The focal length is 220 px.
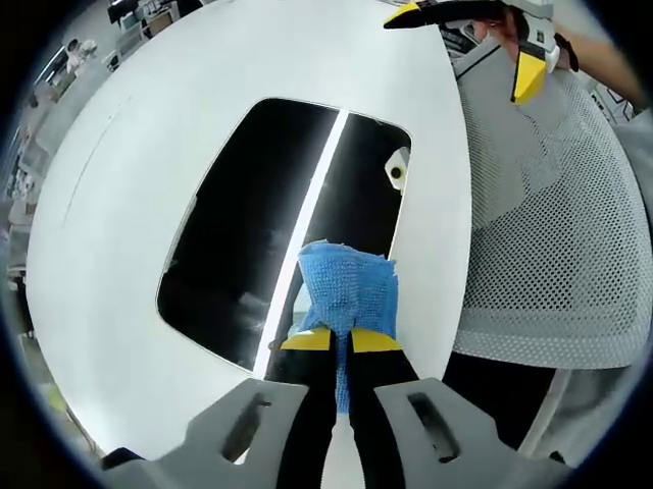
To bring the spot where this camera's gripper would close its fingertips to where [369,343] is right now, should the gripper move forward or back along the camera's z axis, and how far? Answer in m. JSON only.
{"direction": "back", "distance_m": 0.031}

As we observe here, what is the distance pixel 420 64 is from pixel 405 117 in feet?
0.530

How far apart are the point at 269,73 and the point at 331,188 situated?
0.194 metres

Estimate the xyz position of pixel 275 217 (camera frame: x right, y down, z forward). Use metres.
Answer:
(-0.043, -0.017, 0.154)

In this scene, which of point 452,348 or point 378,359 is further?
point 452,348

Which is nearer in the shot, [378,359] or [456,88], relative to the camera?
[378,359]

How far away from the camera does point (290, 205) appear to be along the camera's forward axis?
15.7cm

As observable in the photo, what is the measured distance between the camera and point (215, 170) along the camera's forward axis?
162mm

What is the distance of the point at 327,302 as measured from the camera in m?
0.114

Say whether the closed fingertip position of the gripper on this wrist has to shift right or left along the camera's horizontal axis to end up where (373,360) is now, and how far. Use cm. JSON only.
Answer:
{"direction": "right", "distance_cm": 1.9}

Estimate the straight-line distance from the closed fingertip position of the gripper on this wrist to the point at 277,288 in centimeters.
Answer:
4.5

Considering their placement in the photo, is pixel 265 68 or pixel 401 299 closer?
pixel 401 299

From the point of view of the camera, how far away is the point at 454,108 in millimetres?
205

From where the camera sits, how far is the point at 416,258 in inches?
6.08

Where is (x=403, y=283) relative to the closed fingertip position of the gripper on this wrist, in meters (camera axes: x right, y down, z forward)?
(0.052, -0.020, 0.025)

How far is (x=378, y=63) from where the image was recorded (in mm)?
220

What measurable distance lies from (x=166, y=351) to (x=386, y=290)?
18.5 cm

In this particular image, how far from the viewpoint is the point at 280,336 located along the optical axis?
0.437ft

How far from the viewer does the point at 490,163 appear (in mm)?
182

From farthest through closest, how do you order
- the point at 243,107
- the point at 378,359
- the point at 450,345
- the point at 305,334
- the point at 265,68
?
the point at 265,68 > the point at 243,107 > the point at 450,345 > the point at 305,334 > the point at 378,359

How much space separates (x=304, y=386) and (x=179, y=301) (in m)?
0.132

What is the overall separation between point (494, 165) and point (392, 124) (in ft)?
0.394

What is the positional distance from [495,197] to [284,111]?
0.226 metres

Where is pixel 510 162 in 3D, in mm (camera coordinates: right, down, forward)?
(180, -81, 157)

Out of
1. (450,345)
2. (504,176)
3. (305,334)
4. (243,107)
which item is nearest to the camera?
(305,334)

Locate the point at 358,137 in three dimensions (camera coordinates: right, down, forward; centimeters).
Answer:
(2.1, -9.3, 17.7)

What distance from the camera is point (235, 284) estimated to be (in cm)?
14.0
